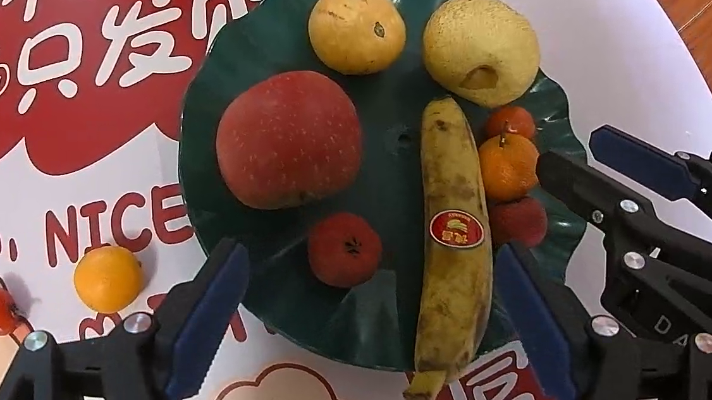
The small red fruit at x=346, y=248 measures 3.3 cm across.
The small red fruit at x=346, y=248 lies at a distance from the dark green leaf-shaped plate at x=363, y=325 of about 3.8 cm.
